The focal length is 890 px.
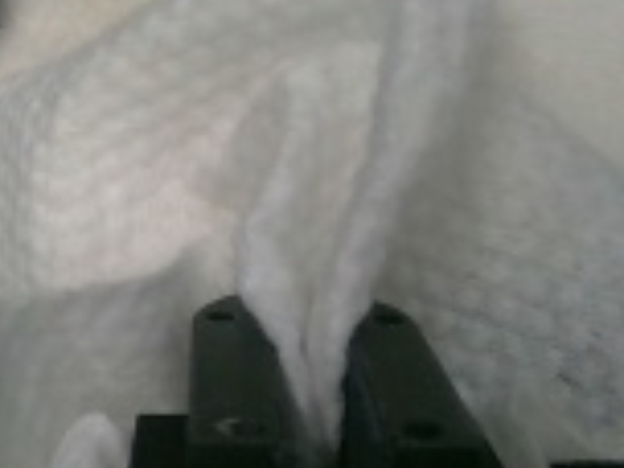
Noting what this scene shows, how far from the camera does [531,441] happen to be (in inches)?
4.82

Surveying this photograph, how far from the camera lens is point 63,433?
0.110 m

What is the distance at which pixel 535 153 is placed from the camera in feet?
0.406

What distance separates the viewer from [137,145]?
0.375 ft

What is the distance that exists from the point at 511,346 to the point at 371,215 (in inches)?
1.29

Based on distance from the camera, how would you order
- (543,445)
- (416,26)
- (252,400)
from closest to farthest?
(252,400) < (416,26) < (543,445)

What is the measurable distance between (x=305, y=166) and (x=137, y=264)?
27mm

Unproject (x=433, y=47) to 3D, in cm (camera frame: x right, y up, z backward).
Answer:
(1.3, 2.1, -10.4)

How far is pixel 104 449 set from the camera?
0.106 m

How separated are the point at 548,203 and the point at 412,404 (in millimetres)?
50

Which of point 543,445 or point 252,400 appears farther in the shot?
point 543,445

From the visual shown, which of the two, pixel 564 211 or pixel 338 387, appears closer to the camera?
pixel 338 387

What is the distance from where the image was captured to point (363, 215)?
104mm

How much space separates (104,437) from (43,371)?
12mm

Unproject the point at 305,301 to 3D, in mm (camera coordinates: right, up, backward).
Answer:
(-1, -8, -103)

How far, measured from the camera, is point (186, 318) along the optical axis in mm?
115

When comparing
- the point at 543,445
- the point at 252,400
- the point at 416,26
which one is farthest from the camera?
the point at 543,445

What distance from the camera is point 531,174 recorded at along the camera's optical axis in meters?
0.123

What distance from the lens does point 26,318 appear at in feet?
0.365

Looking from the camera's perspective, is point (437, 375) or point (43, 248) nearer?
point (437, 375)

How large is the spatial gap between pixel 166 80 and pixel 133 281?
0.085 feet

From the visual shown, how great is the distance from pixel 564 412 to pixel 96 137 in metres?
0.073

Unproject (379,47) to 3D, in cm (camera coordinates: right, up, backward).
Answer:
(0.8, 2.2, -11.1)
